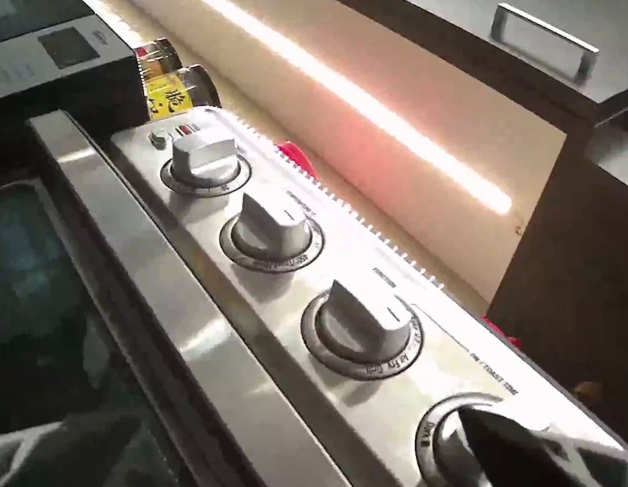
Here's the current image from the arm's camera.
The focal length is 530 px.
Question: Estimate how far from the lens the bar handle @ [251, 392] is. Roughly is fine.
Answer: 15 centimetres

Question: Estimate how far from the lens the point at [506, 356] is. Roughly is fine.
Answer: 22 centimetres

Question: Estimate how far from the lens the point at [517, 314] is. Roughly is fine.
Answer: 60 centimetres

Question: Estimate how far from the lens the point at [258, 393] is. Roughly is fine.
Answer: 15 centimetres

Question: Estimate how far from the lens the point at [570, 46] is. Roughly is fine.
Answer: 46 centimetres

Question: Estimate how far from the lens the point at [490, 5] is. Roughly is fine.
Answer: 55 centimetres

Question: Depth of the point at [256, 446] from the viewer? Roughly is fine.
Answer: 13 centimetres

